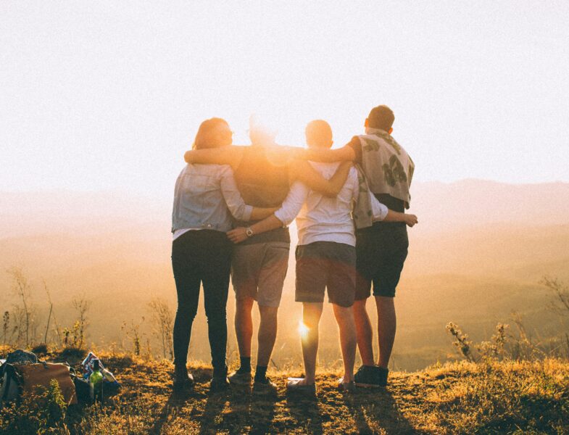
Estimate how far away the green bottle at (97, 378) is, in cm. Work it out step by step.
Edges: (96, 359), (95, 402)
Physical span ≈ 36.3 cm
Span in pixels = sqrt((96 - 95)^2 + (402 - 359)^2) = 43 px
Focal length ≈ 470 px
Depth = focal length * physical span / span in pixels = 470 * 36.3 / 43 = 396.8 cm
